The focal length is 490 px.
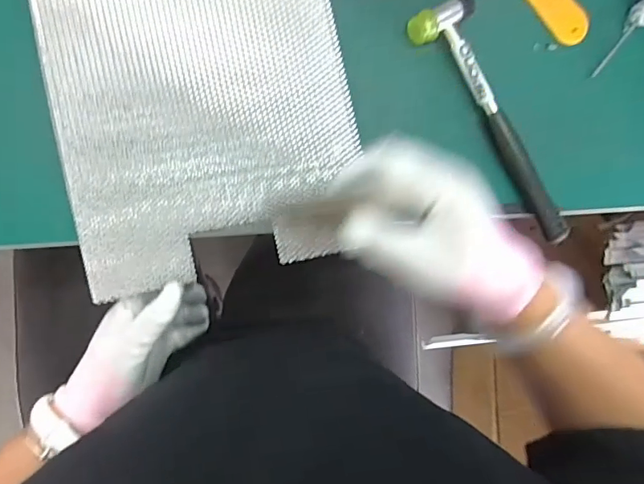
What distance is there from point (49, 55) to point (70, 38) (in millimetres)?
23

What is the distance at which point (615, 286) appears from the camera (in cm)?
69.7

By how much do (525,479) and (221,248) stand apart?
0.81 metres

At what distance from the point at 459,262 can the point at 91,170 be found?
300 mm

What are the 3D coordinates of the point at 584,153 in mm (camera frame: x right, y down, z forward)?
(385, -130, 762)

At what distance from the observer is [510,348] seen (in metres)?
0.38

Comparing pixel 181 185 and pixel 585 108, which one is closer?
pixel 181 185

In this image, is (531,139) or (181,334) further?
(531,139)

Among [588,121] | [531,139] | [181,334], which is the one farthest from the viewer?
[531,139]

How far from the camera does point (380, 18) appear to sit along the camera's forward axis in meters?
0.49

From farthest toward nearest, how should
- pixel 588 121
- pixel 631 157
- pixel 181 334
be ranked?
pixel 588 121, pixel 631 157, pixel 181 334

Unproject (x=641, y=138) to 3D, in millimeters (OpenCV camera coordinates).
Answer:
(402, -131, 661)

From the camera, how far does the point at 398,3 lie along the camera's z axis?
0.49 metres

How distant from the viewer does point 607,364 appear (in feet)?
1.25

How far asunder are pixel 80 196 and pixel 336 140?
225 millimetres

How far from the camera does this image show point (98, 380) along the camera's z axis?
36.7cm

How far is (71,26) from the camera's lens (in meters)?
0.39

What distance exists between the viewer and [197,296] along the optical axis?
443 mm

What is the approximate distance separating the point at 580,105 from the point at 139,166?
2.147 feet

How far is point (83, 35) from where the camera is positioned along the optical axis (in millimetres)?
398

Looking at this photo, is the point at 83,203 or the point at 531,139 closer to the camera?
the point at 83,203

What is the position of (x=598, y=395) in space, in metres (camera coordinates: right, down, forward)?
(0.210, 0.117, 0.392)
